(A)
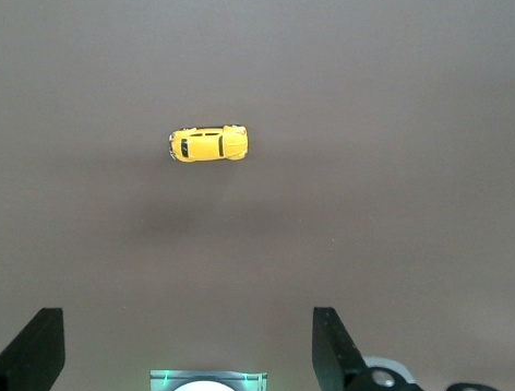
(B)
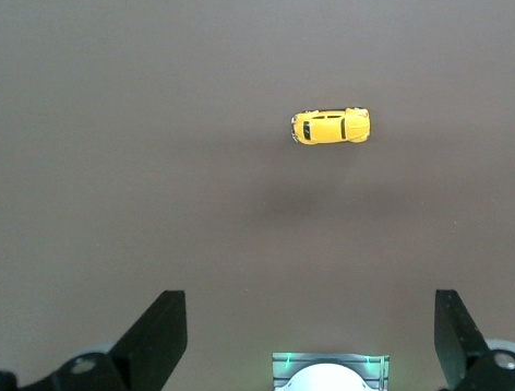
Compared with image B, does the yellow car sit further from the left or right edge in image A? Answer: right
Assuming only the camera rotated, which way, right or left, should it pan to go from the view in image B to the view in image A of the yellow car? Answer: right
